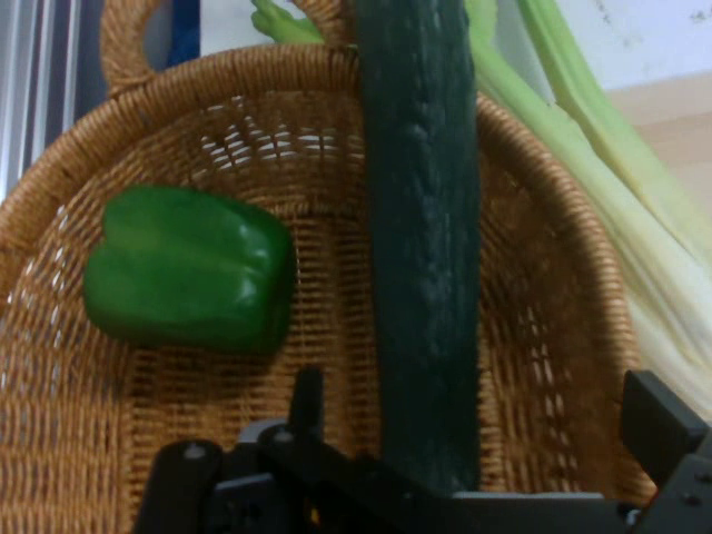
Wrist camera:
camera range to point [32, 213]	28.9 cm
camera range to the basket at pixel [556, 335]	26.4 cm
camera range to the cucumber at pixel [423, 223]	23.1 cm
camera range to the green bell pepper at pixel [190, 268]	26.6 cm
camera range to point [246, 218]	27.4 cm
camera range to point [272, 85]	28.6 cm
